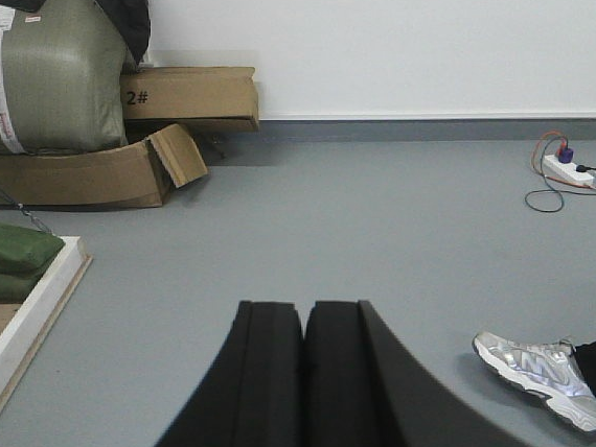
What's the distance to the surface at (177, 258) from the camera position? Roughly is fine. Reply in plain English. It's about 1.6 m away.
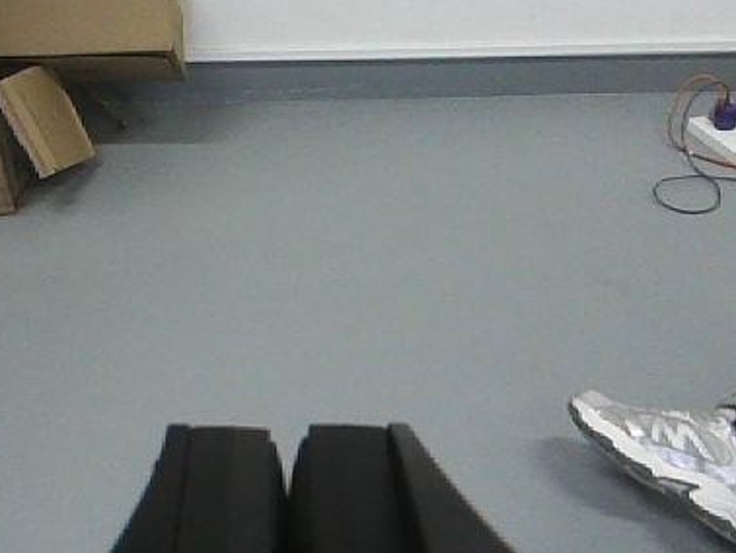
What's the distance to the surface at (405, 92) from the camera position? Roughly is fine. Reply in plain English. It's about 2.4 m away.
